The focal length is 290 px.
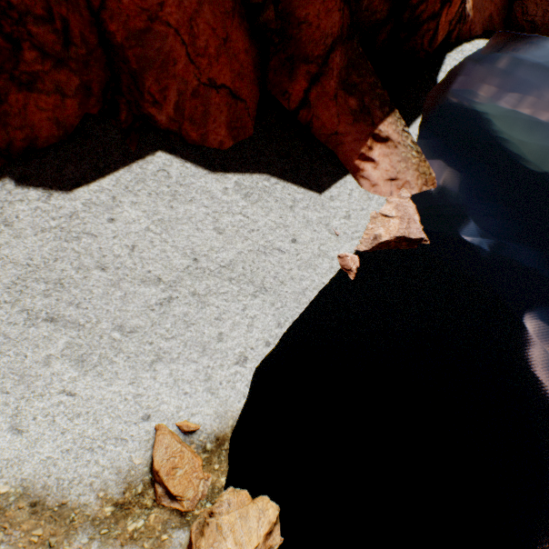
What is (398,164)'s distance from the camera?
36.7 feet

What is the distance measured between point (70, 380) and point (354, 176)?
10410mm

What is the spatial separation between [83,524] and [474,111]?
21.1 metres

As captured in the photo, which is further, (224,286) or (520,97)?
(520,97)

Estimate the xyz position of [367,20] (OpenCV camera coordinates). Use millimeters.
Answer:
(4387, -11973, 13598)

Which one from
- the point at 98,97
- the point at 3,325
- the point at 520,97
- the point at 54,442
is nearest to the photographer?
the point at 54,442

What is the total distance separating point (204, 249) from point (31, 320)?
413cm

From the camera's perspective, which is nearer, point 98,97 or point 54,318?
point 54,318

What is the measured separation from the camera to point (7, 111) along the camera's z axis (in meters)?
6.71

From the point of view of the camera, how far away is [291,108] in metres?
10.4

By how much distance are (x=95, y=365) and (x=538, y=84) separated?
1020 inches

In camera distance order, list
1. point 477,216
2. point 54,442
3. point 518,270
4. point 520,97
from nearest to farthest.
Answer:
point 54,442 < point 518,270 < point 477,216 < point 520,97

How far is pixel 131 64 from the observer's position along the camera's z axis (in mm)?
7823

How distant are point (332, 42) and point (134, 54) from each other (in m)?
6.48

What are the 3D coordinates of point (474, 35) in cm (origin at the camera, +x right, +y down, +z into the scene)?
(1352, -1610, 1944)

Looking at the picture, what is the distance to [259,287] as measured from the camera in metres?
8.26

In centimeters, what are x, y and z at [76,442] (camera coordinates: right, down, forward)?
(-392, 333, 582)

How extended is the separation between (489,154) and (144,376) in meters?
16.3

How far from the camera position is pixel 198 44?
327 inches

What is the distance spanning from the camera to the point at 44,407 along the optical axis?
593 cm

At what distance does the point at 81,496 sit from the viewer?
5.50m

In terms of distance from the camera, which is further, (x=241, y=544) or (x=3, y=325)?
(x=3, y=325)

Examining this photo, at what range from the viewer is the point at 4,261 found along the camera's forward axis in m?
6.65
